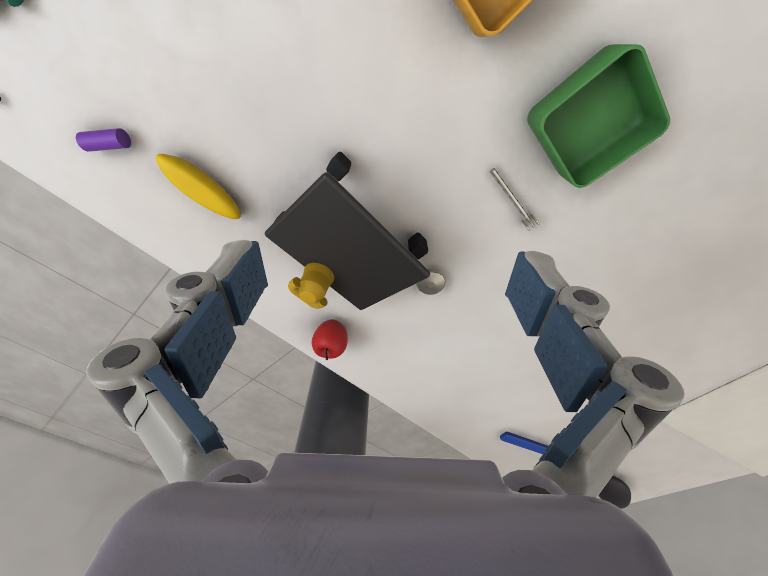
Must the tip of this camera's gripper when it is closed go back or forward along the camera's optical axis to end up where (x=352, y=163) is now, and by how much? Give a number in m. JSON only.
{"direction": "forward", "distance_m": 0.159}

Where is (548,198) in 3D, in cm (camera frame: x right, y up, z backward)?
(16.1, 8.8, -31.6)

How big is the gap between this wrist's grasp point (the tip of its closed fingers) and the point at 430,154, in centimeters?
19.5

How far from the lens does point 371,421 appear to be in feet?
6.134

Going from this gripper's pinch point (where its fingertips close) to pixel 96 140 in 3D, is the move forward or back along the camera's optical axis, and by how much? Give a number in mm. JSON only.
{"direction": "forward", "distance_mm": 136}

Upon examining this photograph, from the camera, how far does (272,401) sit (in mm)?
1764

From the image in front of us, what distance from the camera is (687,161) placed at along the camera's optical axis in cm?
29.4

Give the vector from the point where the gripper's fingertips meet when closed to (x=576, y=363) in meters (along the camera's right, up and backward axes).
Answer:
(0.054, -0.031, 0.047)

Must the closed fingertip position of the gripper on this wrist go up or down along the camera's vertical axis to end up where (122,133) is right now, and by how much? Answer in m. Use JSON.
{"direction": "up", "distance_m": 0.125}

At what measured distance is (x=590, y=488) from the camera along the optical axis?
6.7 cm

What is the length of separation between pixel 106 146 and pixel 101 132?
11mm

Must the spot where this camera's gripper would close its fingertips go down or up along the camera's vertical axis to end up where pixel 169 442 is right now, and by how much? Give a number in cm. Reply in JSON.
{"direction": "down", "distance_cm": 4.2}

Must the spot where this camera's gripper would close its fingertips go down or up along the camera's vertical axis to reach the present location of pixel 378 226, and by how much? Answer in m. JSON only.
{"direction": "up", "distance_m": 0.042}

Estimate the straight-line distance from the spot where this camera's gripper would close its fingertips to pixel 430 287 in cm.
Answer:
23.7

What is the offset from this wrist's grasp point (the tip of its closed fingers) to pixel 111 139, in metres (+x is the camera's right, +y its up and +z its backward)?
(-0.234, 0.117, -0.135)

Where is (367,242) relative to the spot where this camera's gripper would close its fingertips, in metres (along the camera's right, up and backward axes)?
(-0.016, 0.031, -0.143)

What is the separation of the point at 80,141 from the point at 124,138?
0.110ft

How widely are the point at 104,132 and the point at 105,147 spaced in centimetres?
1.2

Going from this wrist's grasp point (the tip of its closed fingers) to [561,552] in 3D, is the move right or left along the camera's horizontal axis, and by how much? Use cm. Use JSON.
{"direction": "right", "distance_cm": 2.1}

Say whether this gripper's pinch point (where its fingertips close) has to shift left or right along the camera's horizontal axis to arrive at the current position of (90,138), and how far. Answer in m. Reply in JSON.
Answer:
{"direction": "left", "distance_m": 0.252}
